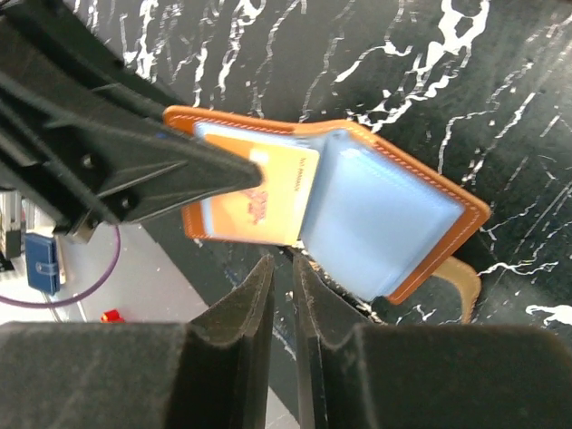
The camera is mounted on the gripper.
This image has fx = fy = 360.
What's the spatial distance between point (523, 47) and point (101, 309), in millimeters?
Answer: 625
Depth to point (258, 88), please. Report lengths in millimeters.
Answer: 280
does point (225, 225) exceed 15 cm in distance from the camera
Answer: yes
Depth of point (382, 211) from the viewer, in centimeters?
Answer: 16.7
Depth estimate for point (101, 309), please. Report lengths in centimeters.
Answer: 57.3
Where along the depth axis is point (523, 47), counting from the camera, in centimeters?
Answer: 16.7
